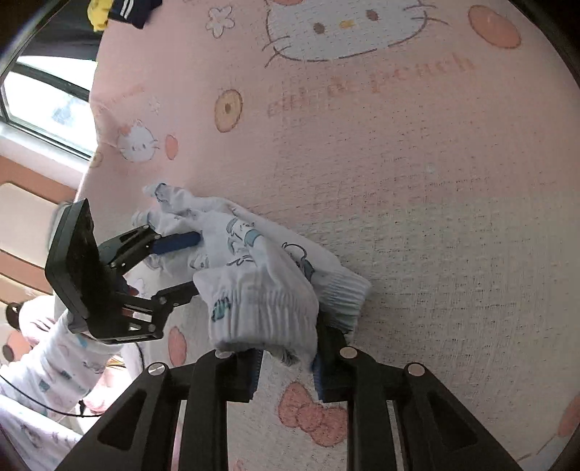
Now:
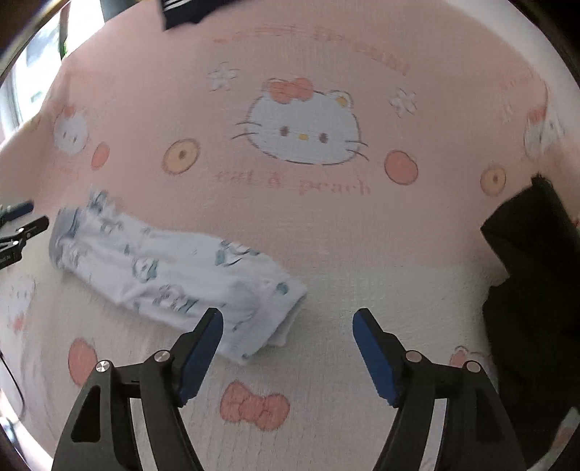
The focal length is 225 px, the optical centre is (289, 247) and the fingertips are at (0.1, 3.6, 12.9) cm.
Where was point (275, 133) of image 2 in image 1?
[309, 35]
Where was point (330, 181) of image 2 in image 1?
[409, 63]
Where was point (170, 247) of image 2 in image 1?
[225, 225]
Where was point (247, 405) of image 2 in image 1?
[305, 411]
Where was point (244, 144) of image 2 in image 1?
[282, 63]
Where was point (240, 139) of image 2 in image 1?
[274, 61]
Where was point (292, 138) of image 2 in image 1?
[333, 31]
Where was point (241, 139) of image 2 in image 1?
[276, 60]
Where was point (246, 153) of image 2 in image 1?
[289, 71]
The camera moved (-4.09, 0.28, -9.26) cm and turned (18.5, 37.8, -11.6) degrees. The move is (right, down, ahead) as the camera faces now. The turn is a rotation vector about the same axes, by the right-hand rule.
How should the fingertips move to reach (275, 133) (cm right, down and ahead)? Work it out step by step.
Same point in image 1: (309, 35)
Lens distortion: too large to triangulate
Depth by eye ≈ 29.8 cm
Right of the camera ≈ -2.0 cm
Down from the camera ≈ -16.7 cm
Offset = (right, down, depth) − fingertips = (-2.0, -16.7, 29.8) − (0.1, 3.6, 12.9) = (-2.1, -20.3, 16.9) cm
Between the fingers? no
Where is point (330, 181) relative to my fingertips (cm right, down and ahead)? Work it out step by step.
Same point in image 1: (409, 63)
Lens distortion: too large to triangulate
Depth by eye ≈ 27.9 cm
Right of the camera ≈ 5.3 cm
Down from the camera ≈ -8.5 cm
Offset = (right, down, depth) − fingertips = (5.3, -8.5, 27.9) − (0.1, 3.6, 12.9) = (5.2, -12.1, 15.0) cm
Between the fingers? no
